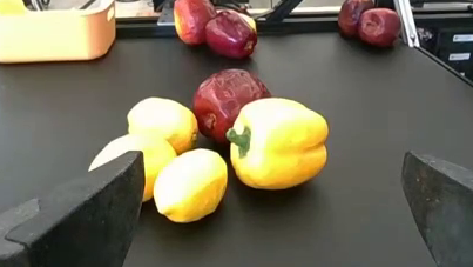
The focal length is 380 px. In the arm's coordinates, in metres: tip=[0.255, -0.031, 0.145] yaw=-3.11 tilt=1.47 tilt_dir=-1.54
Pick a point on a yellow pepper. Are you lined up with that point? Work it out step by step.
Yellow pepper: at (278, 133)
Going straight down, the gripper lands: below the picture
Offset right in the picture ≈ 0.019 m
Offset up in the picture ≈ 0.170 m
Picture right, in the arm's axes = (cos(yaw), sin(yaw)) = (cos(-3.11), sin(-3.11)) = (-1.000, -0.032)
Picture up, in the arm's axes = (-sin(yaw), cos(yaw)) = (0.032, -1.000)
Move = offset right · picture right + offset up · picture up = 0.019 · (-1.000, -0.032) + 0.170 · (0.032, -1.000) = (-0.014, -0.171) m
New position = tip + move = (0.255, -0.031) + (-0.014, -0.171) = (0.241, -0.202) m
Distance to move = √((-0.014)² + (-0.171)²) = 0.172 m
Lined up (within 0.02 m)? 0.172 ≥ 0.02, so no
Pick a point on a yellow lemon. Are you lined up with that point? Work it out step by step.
Yellow lemon: at (193, 179)
Going straight down, the gripper lands: below the picture
Offset right in the picture ≈ -0.047 m
Offset up in the picture ≈ 0.144 m
Picture right, in the arm's axes = (cos(yaw), sin(yaw)) = (cos(-3.11), sin(-3.11)) = (-1.000, -0.032)
Picture up, in the arm's axes = (-sin(yaw), cos(yaw)) = (0.032, -1.000)
Move = offset right · picture right + offset up · picture up = -0.047 · (-1.000, -0.032) + 0.144 · (0.032, -1.000) = (0.052, -0.142) m
New position = tip + move = (0.255, -0.031) + (0.052, -0.142) = (0.307, -0.173) m
Distance to move = √(0.052² + (-0.142)²) = 0.151 m
Lined up (within 0.02 m)? 0.151 ≥ 0.02, so no
